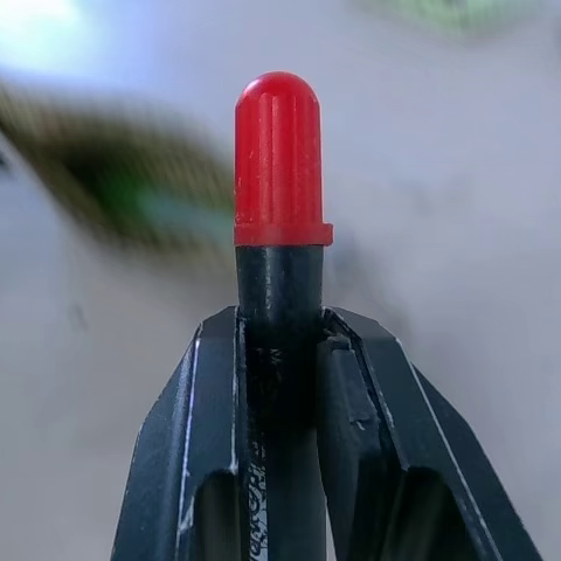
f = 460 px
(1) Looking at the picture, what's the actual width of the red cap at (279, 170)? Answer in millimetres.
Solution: It's about 17 millimetres across.
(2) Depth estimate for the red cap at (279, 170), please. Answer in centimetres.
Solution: Around 8.5 centimetres.
